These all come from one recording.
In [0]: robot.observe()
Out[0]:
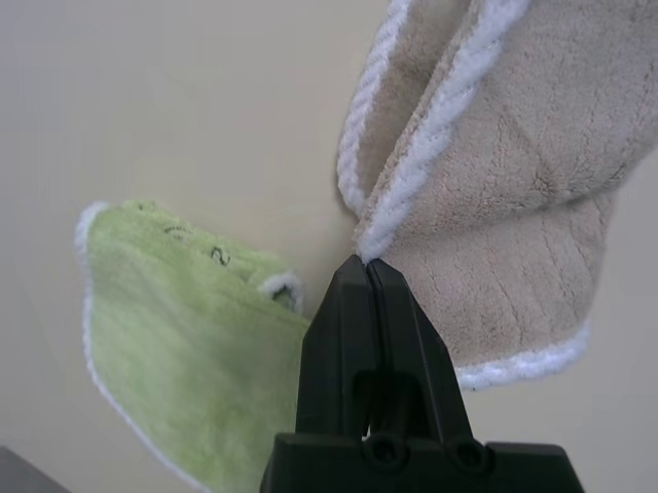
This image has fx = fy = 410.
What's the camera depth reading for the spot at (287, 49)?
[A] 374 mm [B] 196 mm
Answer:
B
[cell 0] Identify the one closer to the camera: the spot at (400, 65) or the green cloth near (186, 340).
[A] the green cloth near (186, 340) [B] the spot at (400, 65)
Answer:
B
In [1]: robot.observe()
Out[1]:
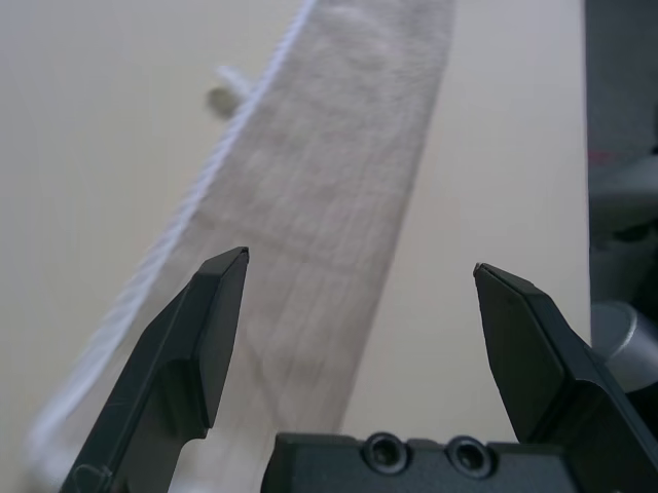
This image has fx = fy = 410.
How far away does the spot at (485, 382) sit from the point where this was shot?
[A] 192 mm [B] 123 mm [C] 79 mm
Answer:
A
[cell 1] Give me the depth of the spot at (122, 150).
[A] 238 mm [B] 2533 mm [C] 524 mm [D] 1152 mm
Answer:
A
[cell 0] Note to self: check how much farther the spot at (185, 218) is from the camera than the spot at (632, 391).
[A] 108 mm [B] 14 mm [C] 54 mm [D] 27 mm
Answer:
C
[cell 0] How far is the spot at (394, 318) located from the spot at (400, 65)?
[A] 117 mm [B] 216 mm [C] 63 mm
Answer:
A
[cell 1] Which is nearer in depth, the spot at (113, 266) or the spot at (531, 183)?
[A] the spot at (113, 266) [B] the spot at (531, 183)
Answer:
A
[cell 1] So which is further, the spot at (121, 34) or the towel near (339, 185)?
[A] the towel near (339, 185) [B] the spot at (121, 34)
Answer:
B
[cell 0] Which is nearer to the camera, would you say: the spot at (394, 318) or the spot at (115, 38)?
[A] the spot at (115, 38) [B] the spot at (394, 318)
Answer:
B
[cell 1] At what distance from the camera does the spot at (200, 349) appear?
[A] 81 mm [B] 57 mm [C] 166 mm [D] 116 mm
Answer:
A
